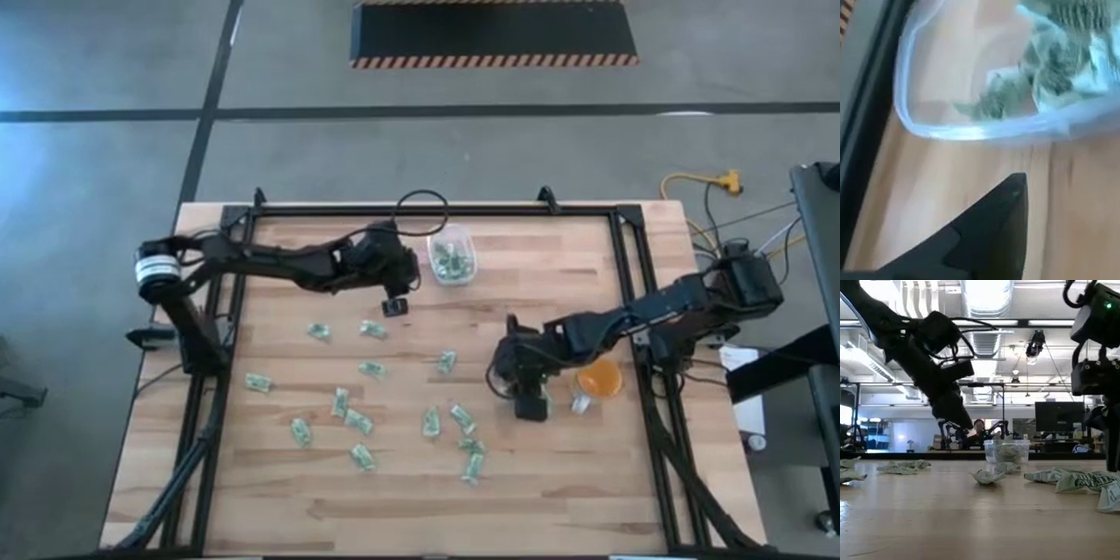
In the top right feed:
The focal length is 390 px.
Query: From the camera, how far is the surface at (x=892, y=142)? Use centimeters. Return JSON.
Result: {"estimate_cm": 27.6}
Query: camera to the surface at (x=957, y=257) distance pls
Use centimeters. Return JSON.
Result: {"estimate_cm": 6.4}
Query: Tell me the distance between the camera and the surface at (x=1080, y=94). Use centimeters. Return JSON.
Result: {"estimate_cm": 16.8}
Query: Determine the distance from the surface at (x=1010, y=52) to the surface at (x=1089, y=235). Use centimeters. Return JSON.
Result: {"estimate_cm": 12.2}
Query: Compute the norm of the vector from the surface at (x=957, y=257) to the surface at (x=1080, y=94). Use centimeters. Return JSON.
Result: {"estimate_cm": 12.1}
